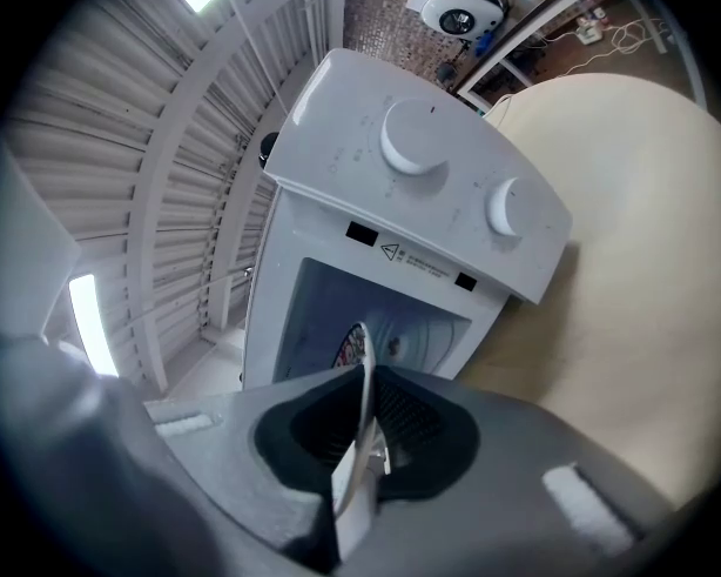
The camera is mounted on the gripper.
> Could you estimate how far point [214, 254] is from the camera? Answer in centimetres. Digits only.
242.9
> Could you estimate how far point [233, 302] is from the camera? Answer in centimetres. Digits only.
356.7
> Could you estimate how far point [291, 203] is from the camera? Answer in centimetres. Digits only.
10.5
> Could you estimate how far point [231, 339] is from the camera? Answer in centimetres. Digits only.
279.9
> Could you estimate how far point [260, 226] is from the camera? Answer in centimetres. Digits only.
364.2
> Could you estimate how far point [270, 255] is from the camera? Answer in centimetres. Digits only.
11.8
